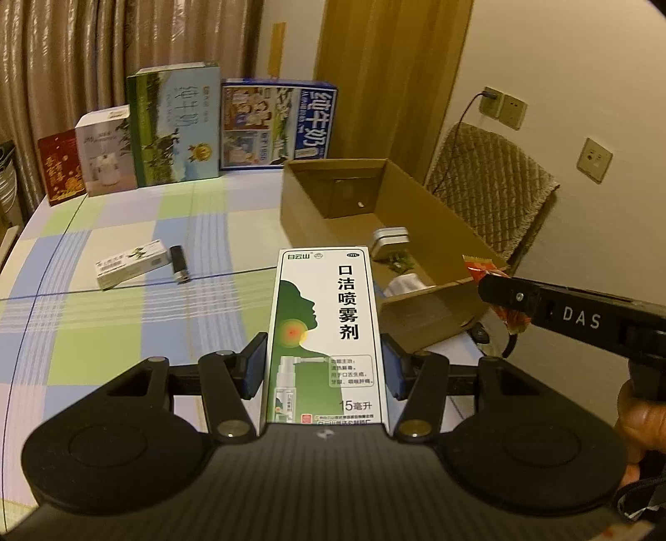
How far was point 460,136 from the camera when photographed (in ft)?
2.825

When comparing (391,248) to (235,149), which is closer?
(391,248)

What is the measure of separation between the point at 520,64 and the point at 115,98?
65.06 inches

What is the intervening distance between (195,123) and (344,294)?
60.8 centimetres

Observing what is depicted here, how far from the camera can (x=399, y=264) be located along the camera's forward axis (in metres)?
0.530

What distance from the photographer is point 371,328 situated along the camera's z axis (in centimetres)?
14.7

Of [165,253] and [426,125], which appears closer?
[165,253]

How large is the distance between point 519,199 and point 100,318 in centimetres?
94.1

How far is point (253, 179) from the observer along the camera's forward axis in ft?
2.344

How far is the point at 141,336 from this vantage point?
1.178 feet

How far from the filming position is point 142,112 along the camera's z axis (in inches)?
20.34

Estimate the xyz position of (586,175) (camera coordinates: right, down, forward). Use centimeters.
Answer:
(65.4, -22.3, 55.2)

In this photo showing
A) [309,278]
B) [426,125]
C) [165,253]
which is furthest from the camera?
[426,125]

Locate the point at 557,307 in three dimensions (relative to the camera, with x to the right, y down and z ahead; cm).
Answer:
(10.4, 1.9, 11.0)

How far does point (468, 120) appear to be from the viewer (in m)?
0.877

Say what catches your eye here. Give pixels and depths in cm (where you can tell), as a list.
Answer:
- tall green-and-white spray box [326, 332]: 14.7 cm
- packet [482, 268]
- small white carton [133, 270]: 42.5 cm
- black lighter [178, 270]: 45.2 cm
- padded chair [490, 196]: 79.0 cm
- open cardboard box [416, 196]: 52.5 cm

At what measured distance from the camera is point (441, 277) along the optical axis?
0.505m

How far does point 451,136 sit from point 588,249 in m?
0.547
